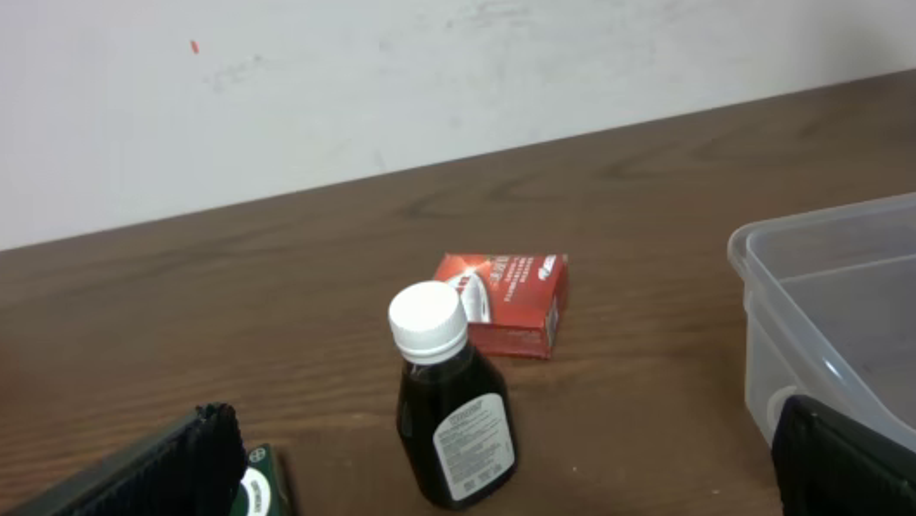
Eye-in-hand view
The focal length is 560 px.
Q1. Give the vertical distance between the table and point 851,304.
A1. roughly 4.5 centimeters

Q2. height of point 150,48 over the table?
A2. roughly 17.2 centimeters

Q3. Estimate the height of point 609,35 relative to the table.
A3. roughly 10.1 centimeters

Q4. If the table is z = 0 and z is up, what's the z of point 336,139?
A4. roughly 5.0 centimeters

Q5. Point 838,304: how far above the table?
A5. roughly 4.7 centimeters

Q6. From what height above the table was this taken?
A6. roughly 24.6 centimeters

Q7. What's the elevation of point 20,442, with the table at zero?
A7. roughly 0.0 centimeters

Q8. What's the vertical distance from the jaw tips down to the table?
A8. roughly 16.9 centimeters

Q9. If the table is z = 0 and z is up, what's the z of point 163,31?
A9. roughly 18.4 centimeters

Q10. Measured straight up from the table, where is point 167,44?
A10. roughly 17.2 centimeters

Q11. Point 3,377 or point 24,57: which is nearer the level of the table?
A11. point 3,377

